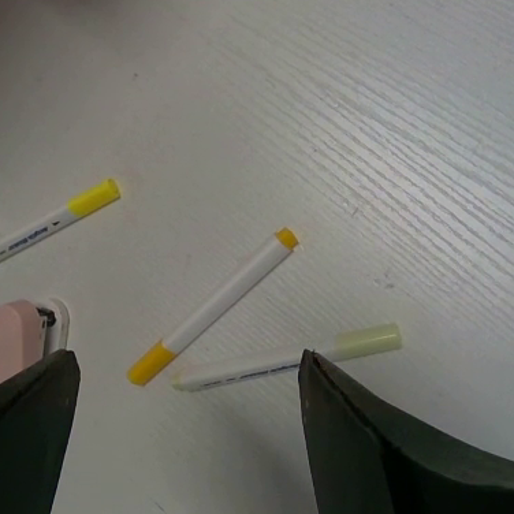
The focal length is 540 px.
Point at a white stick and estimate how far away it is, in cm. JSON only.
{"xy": [349, 345], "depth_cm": 26.4}
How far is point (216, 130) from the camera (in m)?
0.293
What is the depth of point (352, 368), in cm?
26.8
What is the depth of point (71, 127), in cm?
32.7
